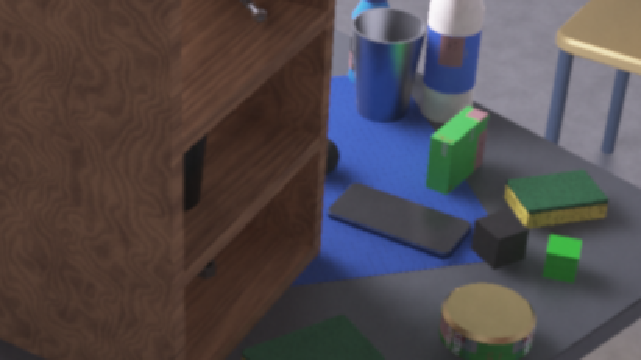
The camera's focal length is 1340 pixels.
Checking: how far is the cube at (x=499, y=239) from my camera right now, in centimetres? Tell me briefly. Roughly 133 cm.
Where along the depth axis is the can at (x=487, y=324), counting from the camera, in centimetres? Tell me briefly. Estimated at 123 cm.
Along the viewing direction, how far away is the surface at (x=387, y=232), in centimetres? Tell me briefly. It's roughly 138 cm from the lens.
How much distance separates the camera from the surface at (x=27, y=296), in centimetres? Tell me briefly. It's roughly 118 cm from the lens.
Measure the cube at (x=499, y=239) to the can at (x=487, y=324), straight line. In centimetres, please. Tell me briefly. Approximately 13 cm.
